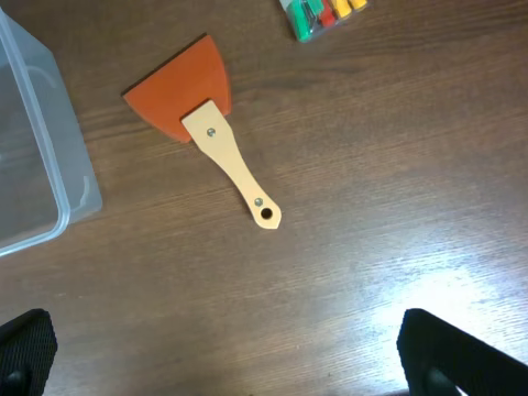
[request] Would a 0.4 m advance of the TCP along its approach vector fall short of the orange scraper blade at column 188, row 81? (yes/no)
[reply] no
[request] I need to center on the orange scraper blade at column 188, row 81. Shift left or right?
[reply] left
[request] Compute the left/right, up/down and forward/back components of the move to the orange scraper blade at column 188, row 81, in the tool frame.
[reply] 0.032 m left; 0.031 m up; 0.270 m forward
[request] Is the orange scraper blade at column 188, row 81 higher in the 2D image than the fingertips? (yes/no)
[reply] yes
